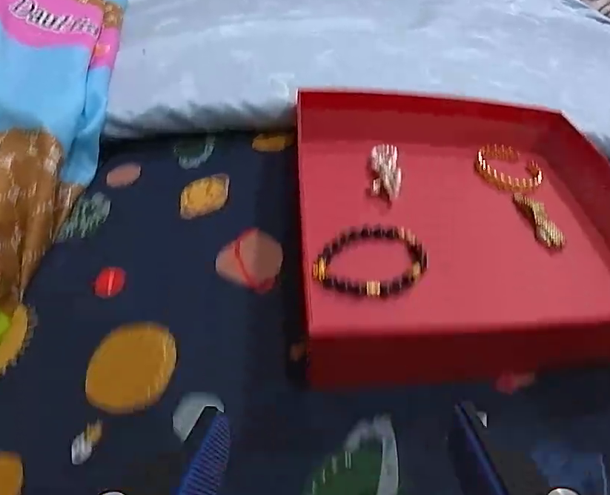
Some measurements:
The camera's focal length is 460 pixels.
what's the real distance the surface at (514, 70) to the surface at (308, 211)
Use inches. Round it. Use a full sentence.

From the surface at (514, 70) to the surface at (308, 211) it is 14 inches.

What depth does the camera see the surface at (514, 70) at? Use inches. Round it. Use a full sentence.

The surface at (514, 70) appears at a camera distance of 19 inches.

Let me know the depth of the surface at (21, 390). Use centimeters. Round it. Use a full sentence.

Looking through the camera, the surface at (21, 390) is about 20 centimeters away.

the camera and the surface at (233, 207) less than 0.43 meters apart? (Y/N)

Y.

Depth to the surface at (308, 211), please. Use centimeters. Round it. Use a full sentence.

In camera coordinates, the surface at (308, 211) has a depth of 31 centimeters.

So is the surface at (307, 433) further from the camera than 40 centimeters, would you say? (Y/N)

N.

